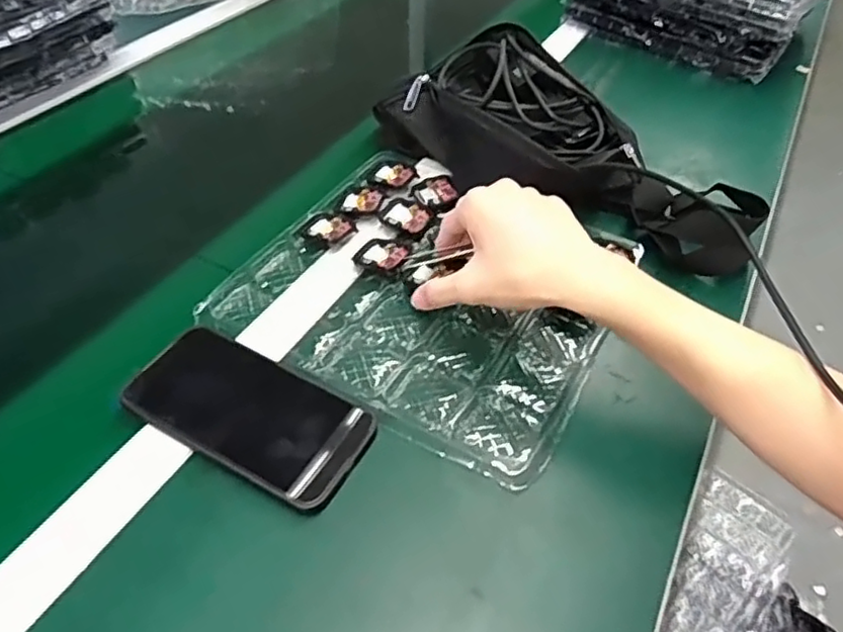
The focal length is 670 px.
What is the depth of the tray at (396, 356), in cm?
55.1
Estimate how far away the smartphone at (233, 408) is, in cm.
44.7
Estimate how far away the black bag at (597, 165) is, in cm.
63.4
